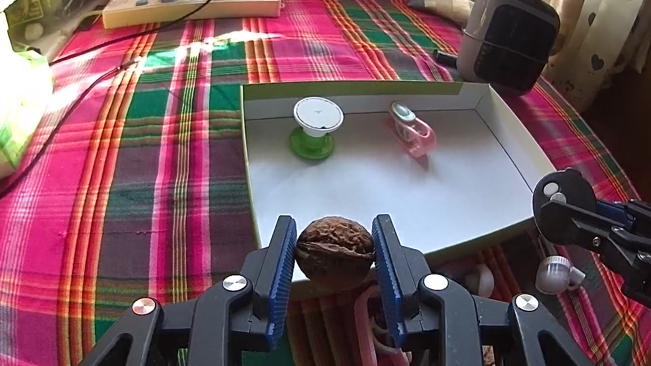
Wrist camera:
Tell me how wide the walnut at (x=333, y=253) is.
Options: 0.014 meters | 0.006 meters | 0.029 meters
0.029 meters

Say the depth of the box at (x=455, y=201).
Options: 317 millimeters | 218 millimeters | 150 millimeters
218 millimeters

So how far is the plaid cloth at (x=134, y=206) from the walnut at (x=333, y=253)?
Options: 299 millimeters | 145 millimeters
145 millimeters

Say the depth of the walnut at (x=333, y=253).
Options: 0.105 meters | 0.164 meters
0.105 meters

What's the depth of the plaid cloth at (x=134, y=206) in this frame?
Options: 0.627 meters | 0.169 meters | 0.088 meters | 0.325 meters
0.169 meters

